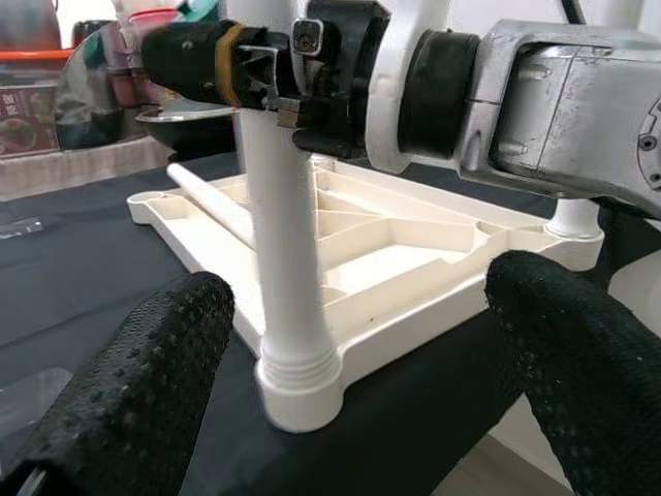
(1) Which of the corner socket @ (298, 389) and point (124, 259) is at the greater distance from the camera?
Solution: point (124, 259)
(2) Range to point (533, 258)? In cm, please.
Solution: about 9.1 centimeters
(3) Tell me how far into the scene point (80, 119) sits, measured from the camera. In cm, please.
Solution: about 114.7 centimeters
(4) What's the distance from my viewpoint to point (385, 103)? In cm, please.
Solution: about 15.0 centimeters
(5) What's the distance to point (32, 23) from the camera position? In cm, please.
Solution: about 105.1 centimeters
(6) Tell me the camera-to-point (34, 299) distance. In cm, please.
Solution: about 42.5 centimeters
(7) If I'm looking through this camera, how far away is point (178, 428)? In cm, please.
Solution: about 6.9 centimeters
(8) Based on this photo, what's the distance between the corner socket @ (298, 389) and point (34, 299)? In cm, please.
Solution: about 34.0 centimeters
